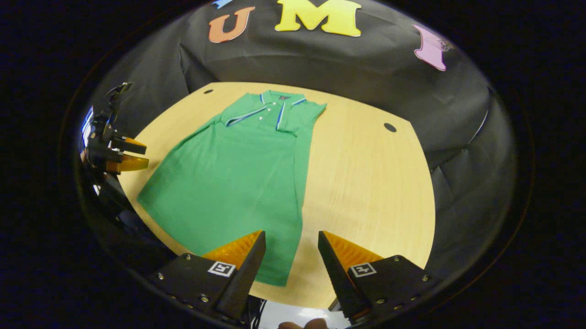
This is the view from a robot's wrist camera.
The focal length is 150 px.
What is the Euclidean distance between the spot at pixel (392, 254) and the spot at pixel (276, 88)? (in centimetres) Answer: around 77.0 cm
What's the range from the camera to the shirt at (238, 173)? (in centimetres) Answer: around 28.8 cm
